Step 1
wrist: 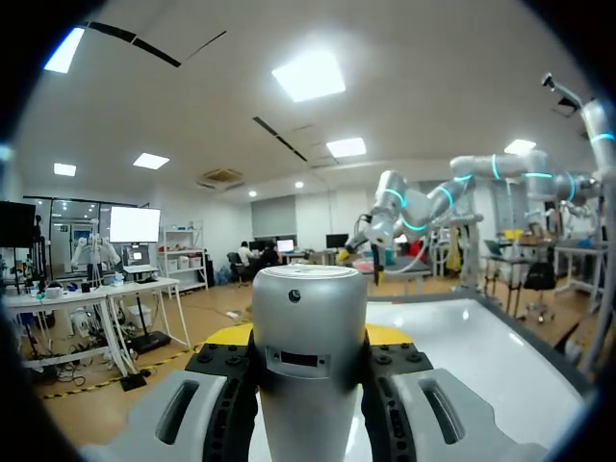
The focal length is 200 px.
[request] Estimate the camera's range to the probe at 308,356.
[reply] 0.2 ft
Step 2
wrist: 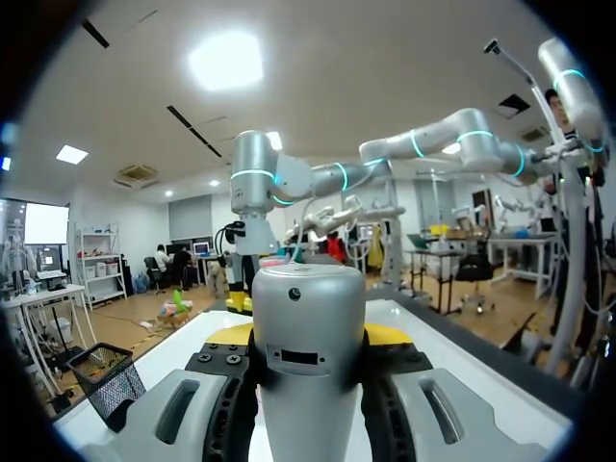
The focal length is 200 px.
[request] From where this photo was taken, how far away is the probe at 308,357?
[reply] 0.2 ft
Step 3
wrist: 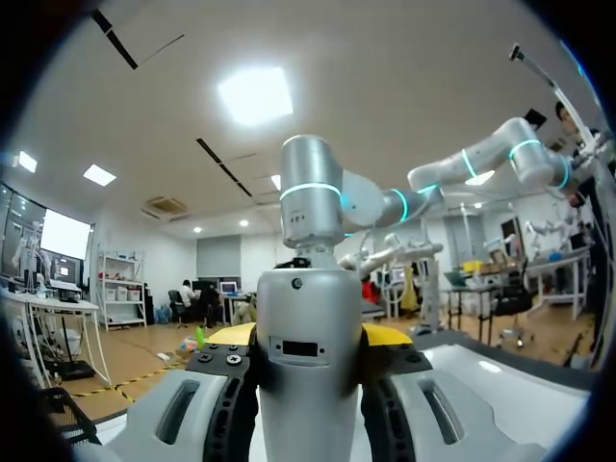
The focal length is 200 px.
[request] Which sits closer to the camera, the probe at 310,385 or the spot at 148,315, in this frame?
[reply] the probe at 310,385
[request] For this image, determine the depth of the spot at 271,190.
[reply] 11.4 ft
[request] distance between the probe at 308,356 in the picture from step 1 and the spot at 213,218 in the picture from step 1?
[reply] 18.6 ft
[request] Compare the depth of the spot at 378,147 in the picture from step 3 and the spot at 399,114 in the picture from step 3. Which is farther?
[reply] the spot at 378,147 in the picture from step 3
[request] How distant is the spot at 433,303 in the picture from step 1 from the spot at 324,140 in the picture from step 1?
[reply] 9.7 ft
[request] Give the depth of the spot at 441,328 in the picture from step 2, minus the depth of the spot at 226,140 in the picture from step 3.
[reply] -5.8 ft
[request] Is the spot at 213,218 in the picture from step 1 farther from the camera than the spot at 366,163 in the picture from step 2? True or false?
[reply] true
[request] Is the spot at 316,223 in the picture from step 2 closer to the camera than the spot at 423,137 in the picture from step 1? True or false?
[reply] true
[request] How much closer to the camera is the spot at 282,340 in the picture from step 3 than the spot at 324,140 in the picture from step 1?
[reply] 9.6 ft
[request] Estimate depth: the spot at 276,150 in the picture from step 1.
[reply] 10.6 ft
